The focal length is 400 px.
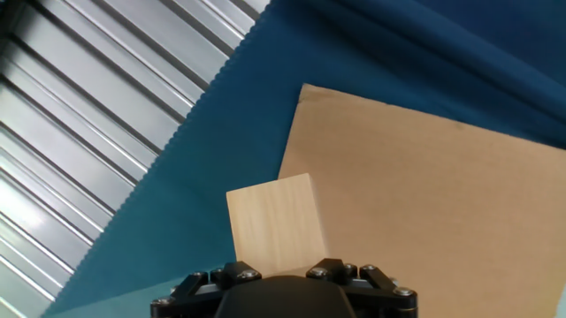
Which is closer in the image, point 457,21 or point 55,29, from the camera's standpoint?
point 457,21

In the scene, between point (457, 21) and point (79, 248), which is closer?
point (457, 21)

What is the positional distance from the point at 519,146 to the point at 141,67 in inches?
13.94

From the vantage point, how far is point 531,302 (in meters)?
0.38

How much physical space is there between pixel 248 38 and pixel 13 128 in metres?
0.25

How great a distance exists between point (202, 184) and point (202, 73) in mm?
105

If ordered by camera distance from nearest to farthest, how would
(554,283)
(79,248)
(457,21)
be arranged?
1. (457,21)
2. (554,283)
3. (79,248)

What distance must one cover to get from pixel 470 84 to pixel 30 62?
1.340 feet

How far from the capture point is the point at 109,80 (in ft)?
1.25

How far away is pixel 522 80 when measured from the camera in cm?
32.3

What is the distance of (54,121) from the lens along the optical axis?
39.1cm

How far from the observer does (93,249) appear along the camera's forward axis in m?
0.41

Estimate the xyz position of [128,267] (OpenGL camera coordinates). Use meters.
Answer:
(-0.161, -0.104, -0.408)

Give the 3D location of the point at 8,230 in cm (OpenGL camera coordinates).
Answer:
(-28.6, -6.8, -41.1)

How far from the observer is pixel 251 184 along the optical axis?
38.5 cm

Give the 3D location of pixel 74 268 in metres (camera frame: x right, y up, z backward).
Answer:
(-0.218, -0.107, -0.412)

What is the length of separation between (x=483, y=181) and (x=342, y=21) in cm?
19.2

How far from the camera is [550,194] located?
36.4 centimetres

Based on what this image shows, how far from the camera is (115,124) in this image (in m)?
0.39

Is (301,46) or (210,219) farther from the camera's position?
(210,219)

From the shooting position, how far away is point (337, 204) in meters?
0.38

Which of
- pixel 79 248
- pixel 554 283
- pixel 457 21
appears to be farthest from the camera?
pixel 79 248

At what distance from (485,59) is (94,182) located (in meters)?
0.37
